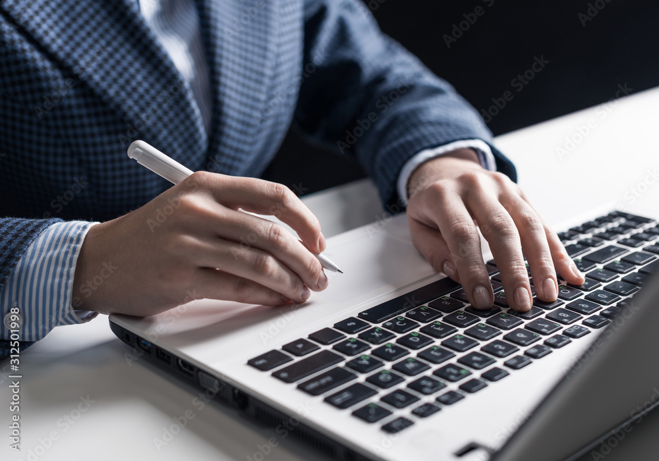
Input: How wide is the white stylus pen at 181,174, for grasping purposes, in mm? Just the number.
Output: 9
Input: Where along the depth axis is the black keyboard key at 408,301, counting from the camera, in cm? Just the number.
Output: 51.2
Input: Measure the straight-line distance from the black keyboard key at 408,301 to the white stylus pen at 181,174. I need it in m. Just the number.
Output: 0.153
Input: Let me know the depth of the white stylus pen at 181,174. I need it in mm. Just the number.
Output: 535
